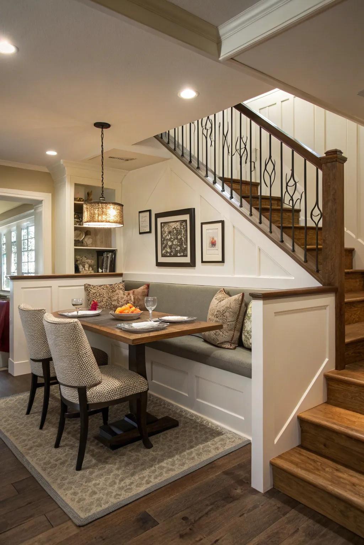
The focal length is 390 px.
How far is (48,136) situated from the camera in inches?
154

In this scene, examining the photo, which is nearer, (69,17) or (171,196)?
(69,17)

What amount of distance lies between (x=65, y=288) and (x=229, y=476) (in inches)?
125

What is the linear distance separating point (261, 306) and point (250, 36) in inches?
58.5

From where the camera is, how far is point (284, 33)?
80.6 inches

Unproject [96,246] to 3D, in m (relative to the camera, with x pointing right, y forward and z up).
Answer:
(-1.24, 5.63, 0.38)

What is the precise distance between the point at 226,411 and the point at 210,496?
90cm

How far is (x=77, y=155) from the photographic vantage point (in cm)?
469

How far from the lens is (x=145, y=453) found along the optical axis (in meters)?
2.63

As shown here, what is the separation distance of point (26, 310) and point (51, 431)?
939 millimetres

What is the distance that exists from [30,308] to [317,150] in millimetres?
3516

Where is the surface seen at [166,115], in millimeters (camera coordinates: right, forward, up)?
(-138, 3395, 1370)

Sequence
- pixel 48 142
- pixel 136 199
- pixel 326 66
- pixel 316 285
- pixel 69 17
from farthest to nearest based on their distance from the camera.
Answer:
pixel 136 199, pixel 48 142, pixel 316 285, pixel 326 66, pixel 69 17

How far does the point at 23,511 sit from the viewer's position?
2.04 m

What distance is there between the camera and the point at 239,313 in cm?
320

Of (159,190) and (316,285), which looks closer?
(316,285)

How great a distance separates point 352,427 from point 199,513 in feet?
3.19

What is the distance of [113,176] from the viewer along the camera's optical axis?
5.38 m

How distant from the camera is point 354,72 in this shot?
2500 mm

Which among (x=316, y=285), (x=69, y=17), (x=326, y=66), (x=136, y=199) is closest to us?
(x=69, y=17)

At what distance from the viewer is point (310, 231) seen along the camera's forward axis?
13.4 feet

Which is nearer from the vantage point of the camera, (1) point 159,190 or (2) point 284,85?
(2) point 284,85

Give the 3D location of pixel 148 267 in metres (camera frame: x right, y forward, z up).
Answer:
(-0.43, 5.02, 0.07)
